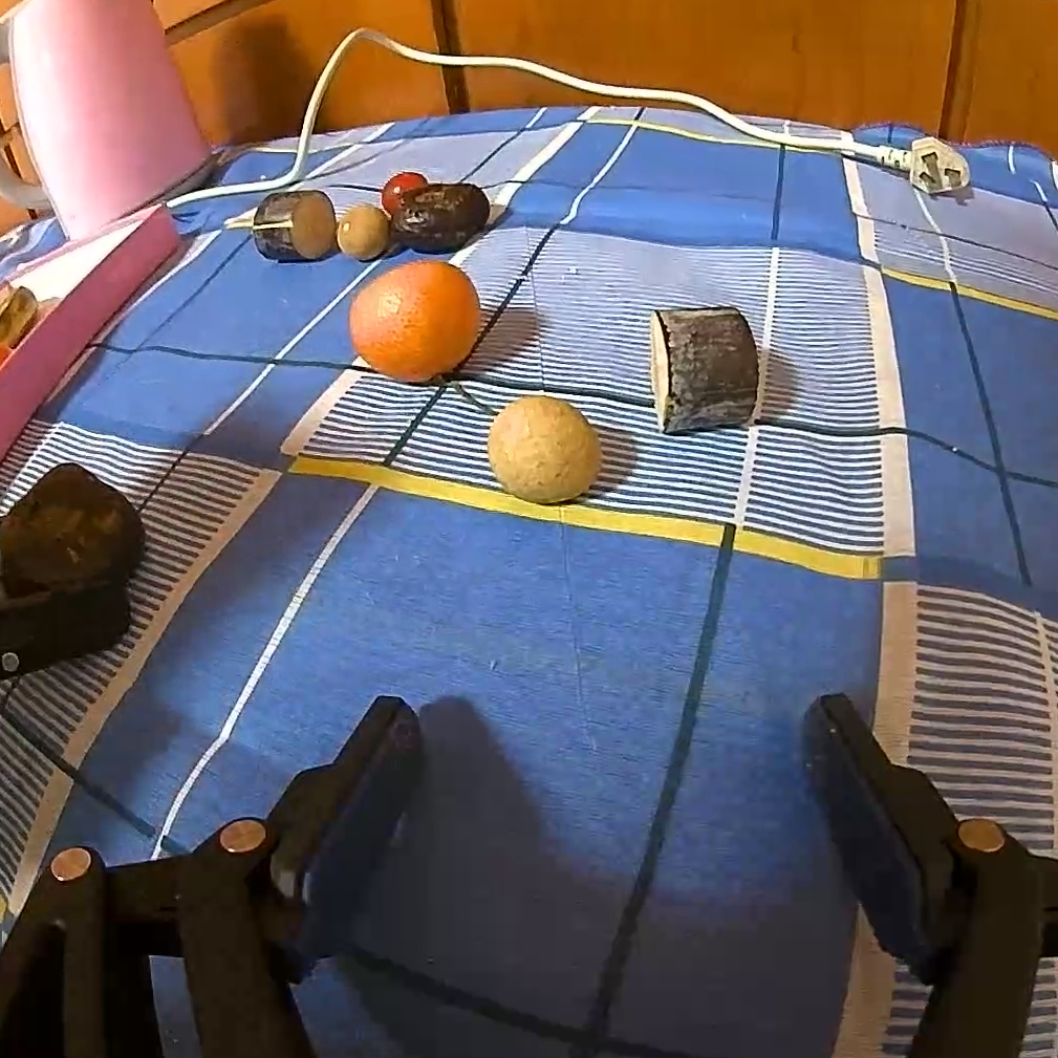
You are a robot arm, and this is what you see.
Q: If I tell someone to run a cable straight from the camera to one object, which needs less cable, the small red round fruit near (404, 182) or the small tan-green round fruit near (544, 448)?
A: the small tan-green round fruit
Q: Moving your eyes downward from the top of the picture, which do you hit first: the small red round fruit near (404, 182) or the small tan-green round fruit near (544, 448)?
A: the small red round fruit
